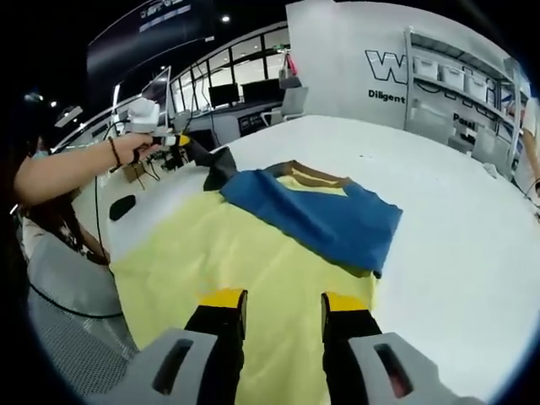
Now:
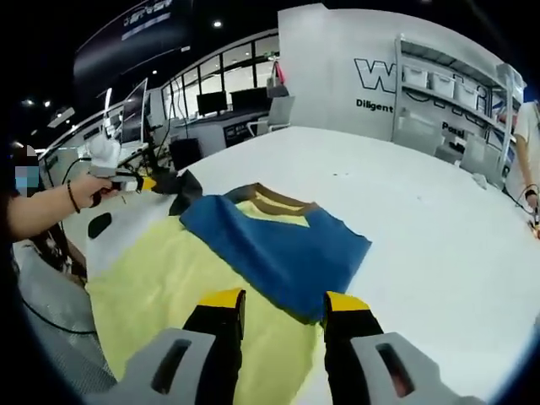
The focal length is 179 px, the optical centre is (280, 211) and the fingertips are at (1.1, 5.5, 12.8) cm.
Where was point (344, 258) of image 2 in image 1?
[382, 223]
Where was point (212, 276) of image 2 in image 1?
[261, 241]
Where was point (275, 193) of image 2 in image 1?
[311, 169]
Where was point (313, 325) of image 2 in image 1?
[368, 276]
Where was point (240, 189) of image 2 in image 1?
[277, 166]
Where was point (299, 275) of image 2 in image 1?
[349, 236]
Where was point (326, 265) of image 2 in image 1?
[369, 229]
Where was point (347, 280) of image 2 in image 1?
[387, 245]
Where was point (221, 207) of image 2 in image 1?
[263, 180]
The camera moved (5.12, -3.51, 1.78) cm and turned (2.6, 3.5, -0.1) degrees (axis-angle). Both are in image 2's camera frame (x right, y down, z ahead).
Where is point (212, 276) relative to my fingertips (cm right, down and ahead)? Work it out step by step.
Match in image 1: (261, 241)
Lens distortion: too large to triangulate
Depth by eye ≈ 21.0 cm
Right of the camera ≈ -8.9 cm
Down from the camera ≈ 8.4 cm
Offset = (right, down, depth) − fingertips = (-8.9, 8.4, 21.0) − (1.1, 5.5, 12.8) = (-10.0, 2.9, 8.2) cm
Would the fingertips close on that exact spot? no
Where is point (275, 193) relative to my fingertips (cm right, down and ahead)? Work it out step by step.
Match in image 1: (311, 169)
Lens distortion: small
With the camera's turn undone = (311, 169) rotated by (-2.6, -3.5, 0.1) degrees = (300, 178)
Shift in x = 300 − 275 = 25 px
Pixels from centre = 300 − 280 = 20 px
Depth = (focal length × move right − pixels from centre × move ahead) ÷ shift = (179 × 5.12 − 20 × 1.78) ÷ 25 = (916.48 − 35.6) ÷ 25 = 880.88 ÷ 25 = 35.2 cm
Right of the camera = (x − centre x) × depth ÷ focal length = (275 − 280) × 35.2 ÷ 179 = -1.0 cm
Down from the camera = (y − centre y) × depth ÷ focal length = (193 − 211) × 35.2 ÷ 179 = -3.5 cm
Offset = (right, down, depth) − fingertips = (-1.0, -3.5, 35.2) − (1.1, 5.5, 12.8) = (-2.1, -9.0, 22.4) cm
Would the fingertips close on that exact spot? no
